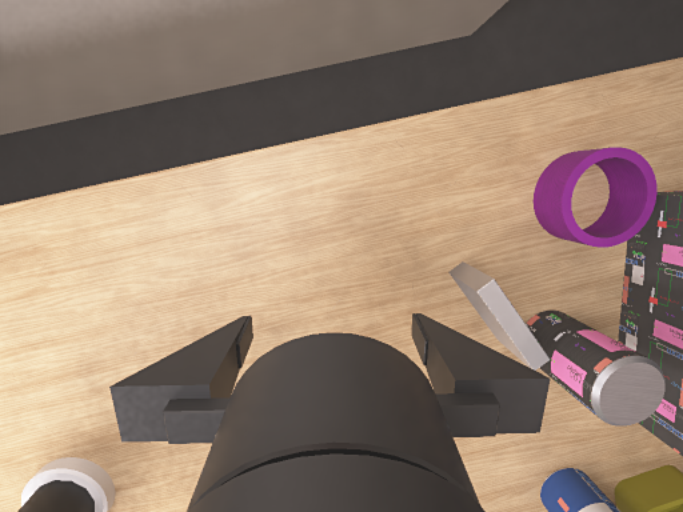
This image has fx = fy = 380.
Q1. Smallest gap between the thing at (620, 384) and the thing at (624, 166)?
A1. About 3 inches.

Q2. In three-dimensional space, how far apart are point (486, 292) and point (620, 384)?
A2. About 5 inches.

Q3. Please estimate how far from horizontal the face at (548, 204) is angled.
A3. About 90 deg.

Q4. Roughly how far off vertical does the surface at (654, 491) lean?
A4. About 0 deg.

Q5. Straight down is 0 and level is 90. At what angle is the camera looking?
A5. About 12 deg.

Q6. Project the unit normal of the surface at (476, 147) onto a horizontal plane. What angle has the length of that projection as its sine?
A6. About 0 deg.

